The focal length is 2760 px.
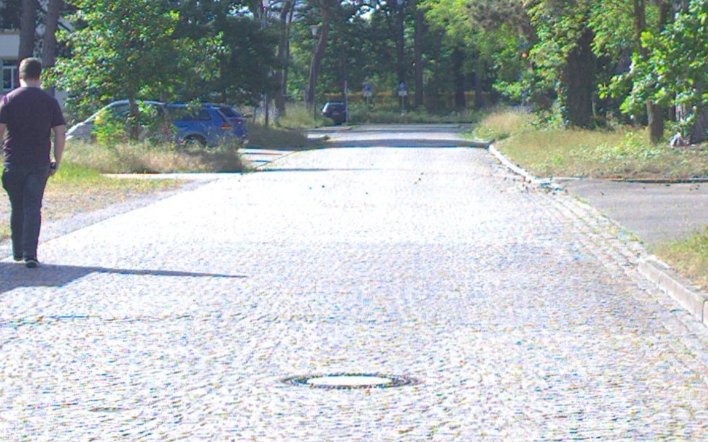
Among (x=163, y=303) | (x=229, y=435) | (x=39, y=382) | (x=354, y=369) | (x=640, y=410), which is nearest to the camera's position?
(x=229, y=435)

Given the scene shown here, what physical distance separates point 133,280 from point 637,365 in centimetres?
706

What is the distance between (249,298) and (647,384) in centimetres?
568

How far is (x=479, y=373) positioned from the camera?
15.4 meters

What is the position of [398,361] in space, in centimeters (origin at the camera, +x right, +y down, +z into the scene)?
(26, 81, 1618)

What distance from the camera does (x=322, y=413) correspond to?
13531mm

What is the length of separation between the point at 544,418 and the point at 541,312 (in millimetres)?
6322

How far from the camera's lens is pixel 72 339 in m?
17.3

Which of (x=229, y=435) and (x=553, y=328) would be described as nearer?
(x=229, y=435)

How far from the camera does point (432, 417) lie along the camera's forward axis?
13312mm

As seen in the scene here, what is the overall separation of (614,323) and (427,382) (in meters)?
4.30

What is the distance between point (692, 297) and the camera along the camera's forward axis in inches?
858

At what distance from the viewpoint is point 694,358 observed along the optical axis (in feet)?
54.6

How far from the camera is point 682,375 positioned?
50.8 feet

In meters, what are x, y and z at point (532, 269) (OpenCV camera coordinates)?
(1.59, 0.43, 24.64)

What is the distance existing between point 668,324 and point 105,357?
4.74m

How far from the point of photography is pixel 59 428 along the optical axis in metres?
12.9

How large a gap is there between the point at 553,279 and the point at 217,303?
4376 mm

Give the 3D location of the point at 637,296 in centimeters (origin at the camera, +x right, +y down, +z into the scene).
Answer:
(223, 59, 2176)

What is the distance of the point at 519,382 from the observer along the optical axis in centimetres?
1498

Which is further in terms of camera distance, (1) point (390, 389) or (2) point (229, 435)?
(1) point (390, 389)

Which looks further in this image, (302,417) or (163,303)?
(163,303)

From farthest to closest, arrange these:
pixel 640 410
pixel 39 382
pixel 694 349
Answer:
1. pixel 694 349
2. pixel 39 382
3. pixel 640 410
